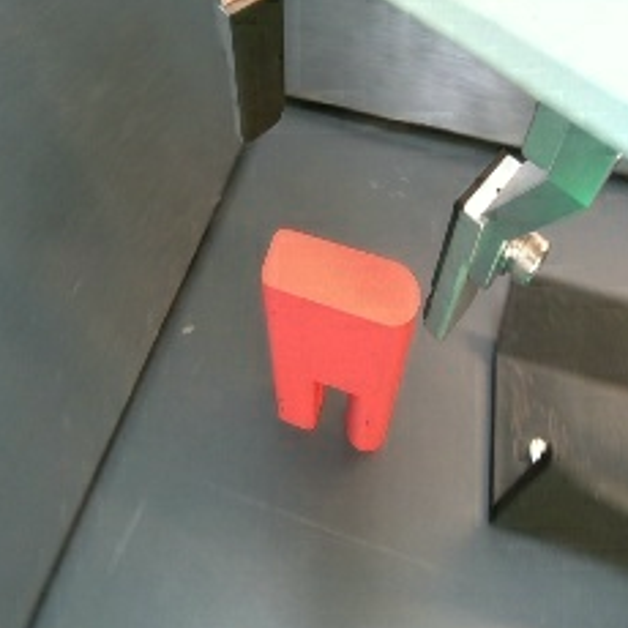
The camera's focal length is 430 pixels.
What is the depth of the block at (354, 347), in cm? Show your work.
True size ≈ 6.1 cm
Edges: (266, 323), (406, 361)
Apparent size = √((406 − 266)² + (361 − 323)²) = 145 px
Distance from the camera = focal length × true size / apparent size = 430 × 6.1 / 145 = 18.1 cm
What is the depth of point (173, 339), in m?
0.27
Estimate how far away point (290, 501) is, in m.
0.23
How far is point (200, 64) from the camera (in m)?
0.33
